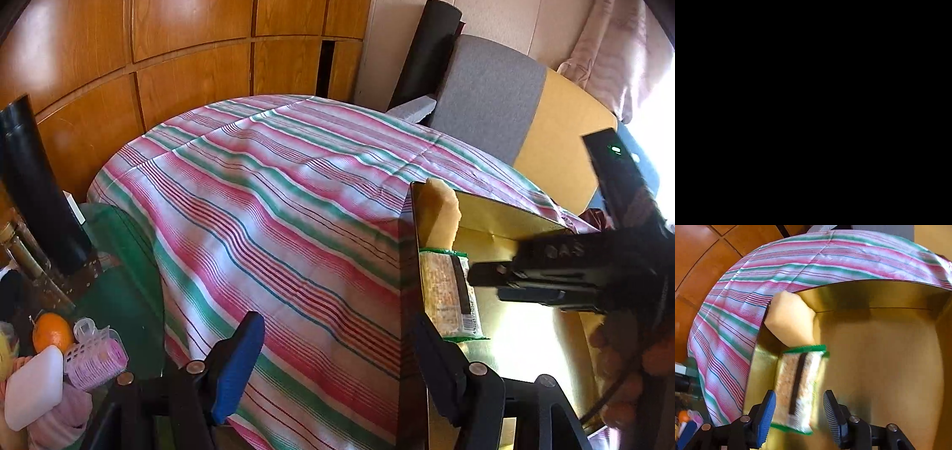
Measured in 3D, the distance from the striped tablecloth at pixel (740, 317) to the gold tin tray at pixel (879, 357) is 29 cm.
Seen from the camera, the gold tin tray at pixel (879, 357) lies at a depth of 15 cm.
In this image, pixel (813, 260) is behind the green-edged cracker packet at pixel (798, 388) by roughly 14 cm.
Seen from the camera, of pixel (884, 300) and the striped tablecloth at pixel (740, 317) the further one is the striped tablecloth at pixel (740, 317).
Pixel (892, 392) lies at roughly 13 cm from the camera.
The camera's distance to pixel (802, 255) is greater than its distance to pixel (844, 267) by 7 cm.
